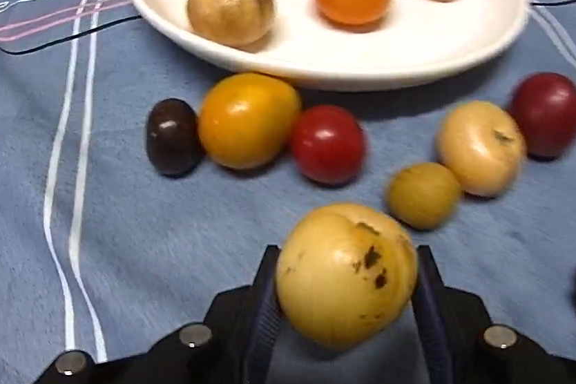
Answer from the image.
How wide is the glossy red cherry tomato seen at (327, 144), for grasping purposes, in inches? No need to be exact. 1
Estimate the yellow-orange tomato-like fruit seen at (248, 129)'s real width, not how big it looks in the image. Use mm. 37
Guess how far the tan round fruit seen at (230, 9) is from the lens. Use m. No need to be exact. 0.19
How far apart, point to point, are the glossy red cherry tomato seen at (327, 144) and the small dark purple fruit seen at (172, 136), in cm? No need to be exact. 6
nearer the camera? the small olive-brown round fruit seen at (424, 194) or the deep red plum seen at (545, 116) small olive-brown round fruit
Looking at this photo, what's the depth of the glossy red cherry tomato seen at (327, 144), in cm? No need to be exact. 16
